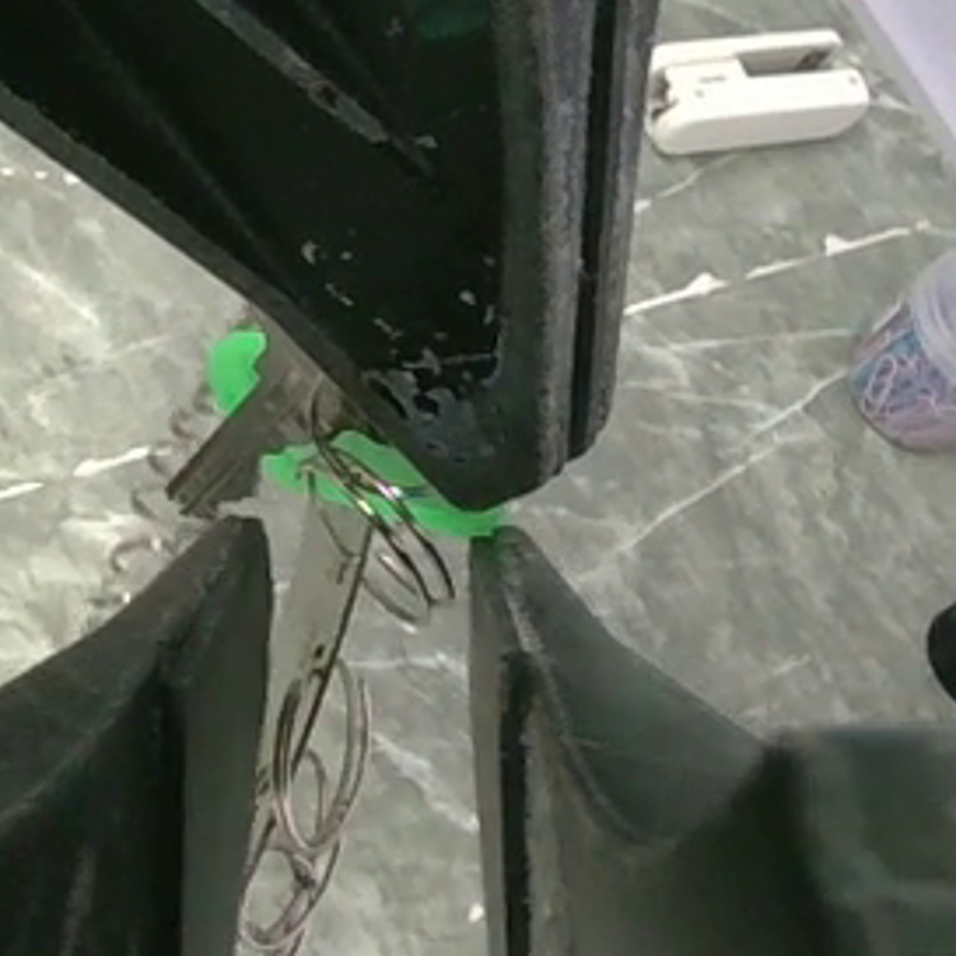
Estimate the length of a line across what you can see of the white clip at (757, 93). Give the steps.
True size: about 4.5 cm
Endpoints: (752, 35), (763, 146)
Size in the image = sqrt((763 - 752)^2 + (146 - 35)^2) = 112 px
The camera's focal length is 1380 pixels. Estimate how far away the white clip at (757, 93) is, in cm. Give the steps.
Distance = focal length * true size / size in the image = 1380 * 4.5 / 112 = 55.4 cm
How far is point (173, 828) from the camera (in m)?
0.093
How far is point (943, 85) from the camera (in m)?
0.635
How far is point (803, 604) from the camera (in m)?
0.476
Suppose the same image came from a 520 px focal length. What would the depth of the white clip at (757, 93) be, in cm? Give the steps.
Distance = focal length * true size / size in the image = 520 * 4.5 / 112 = 20.9 cm
